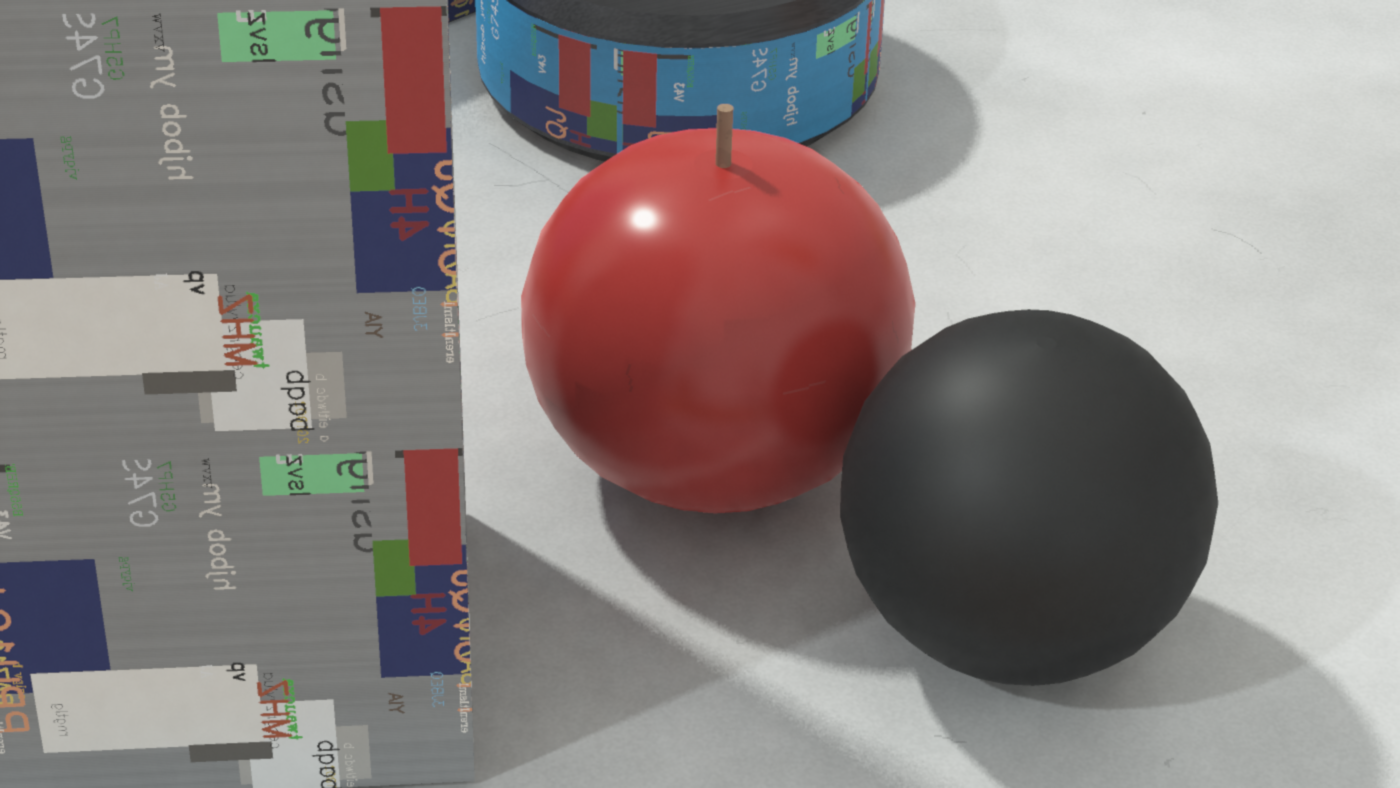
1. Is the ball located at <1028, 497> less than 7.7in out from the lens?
no
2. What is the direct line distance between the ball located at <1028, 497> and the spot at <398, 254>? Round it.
4in
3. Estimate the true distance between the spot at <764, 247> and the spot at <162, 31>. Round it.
5in
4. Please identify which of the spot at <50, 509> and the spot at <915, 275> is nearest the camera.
the spot at <50, 509>
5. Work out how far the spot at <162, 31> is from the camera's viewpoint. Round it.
12in
